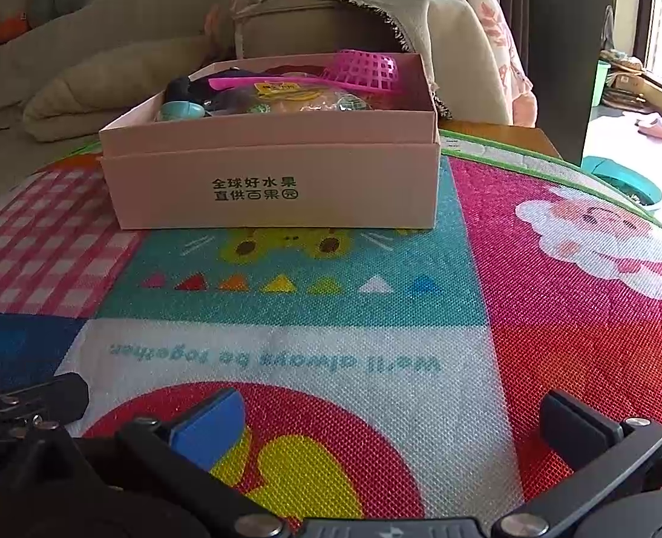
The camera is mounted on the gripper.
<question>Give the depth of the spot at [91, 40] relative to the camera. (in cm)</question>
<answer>~101.0 centimetres</answer>
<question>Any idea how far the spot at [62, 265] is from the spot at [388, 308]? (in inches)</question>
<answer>~8.1 inches</answer>
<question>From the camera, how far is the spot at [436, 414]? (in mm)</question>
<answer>~148 millimetres</answer>
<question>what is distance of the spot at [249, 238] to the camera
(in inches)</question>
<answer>~10.0 inches</answer>
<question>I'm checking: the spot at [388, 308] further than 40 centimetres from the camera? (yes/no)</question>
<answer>no</answer>
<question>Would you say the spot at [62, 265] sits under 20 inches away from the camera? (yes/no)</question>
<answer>yes</answer>
